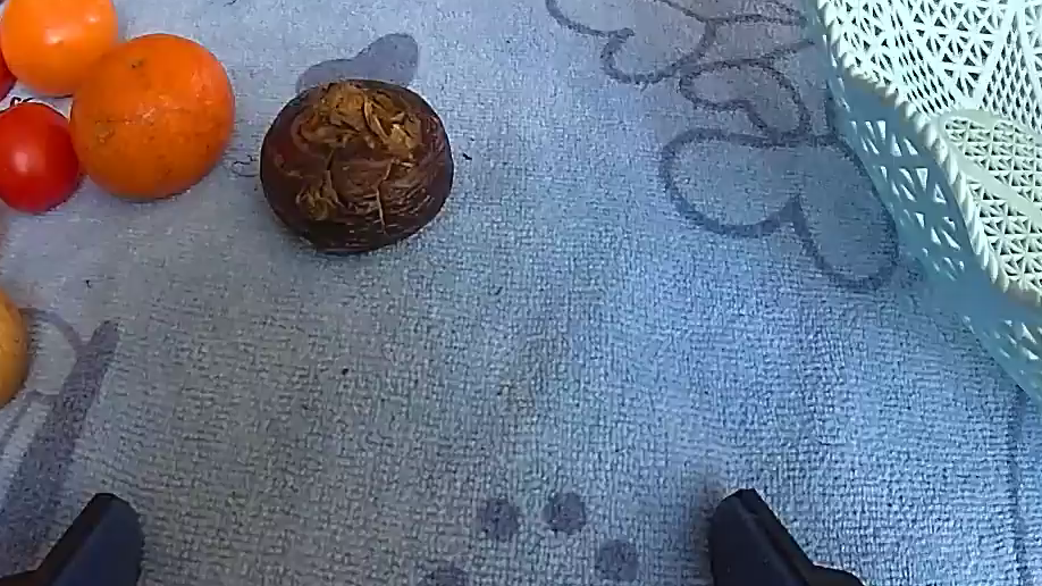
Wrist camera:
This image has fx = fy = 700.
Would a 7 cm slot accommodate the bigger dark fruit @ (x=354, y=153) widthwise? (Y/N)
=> Y.
